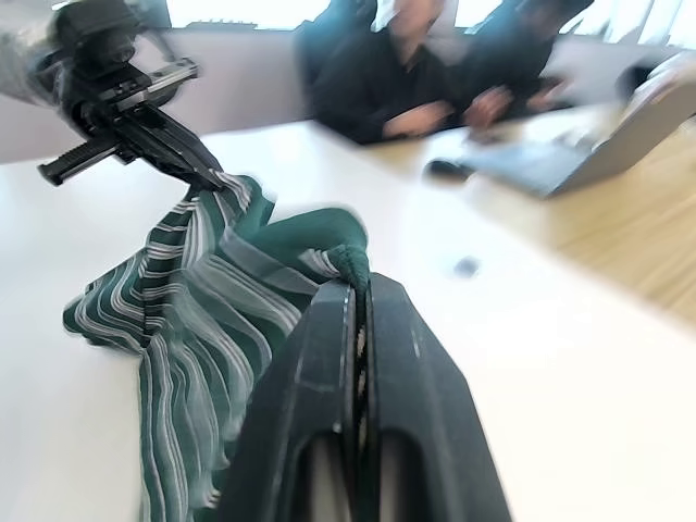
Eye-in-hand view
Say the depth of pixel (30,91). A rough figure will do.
About 10 inches

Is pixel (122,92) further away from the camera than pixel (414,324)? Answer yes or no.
Yes

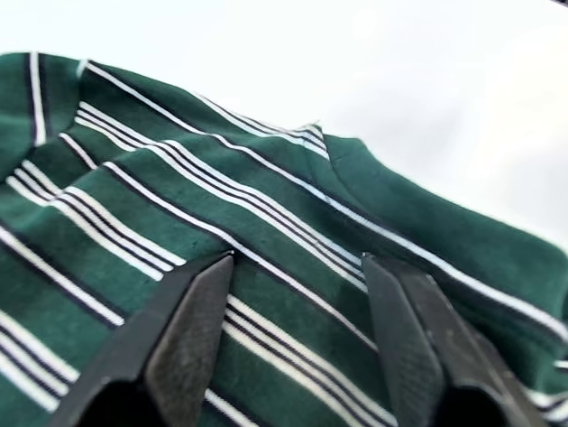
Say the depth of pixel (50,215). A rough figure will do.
About 4 inches

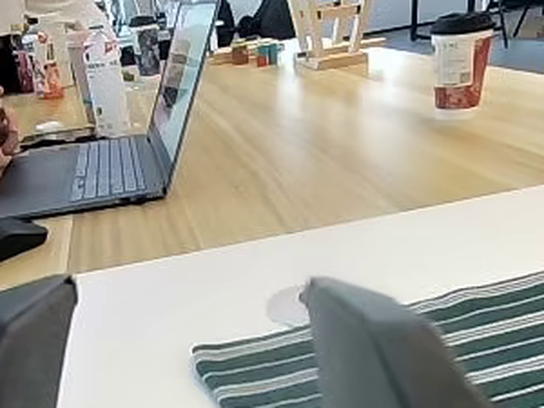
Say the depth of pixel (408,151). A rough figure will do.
About 27 inches

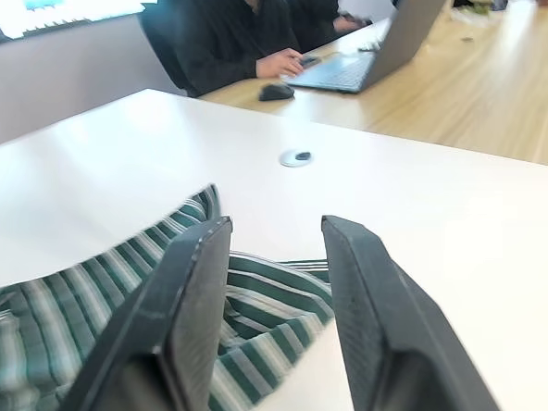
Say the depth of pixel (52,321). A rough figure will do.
About 10 inches

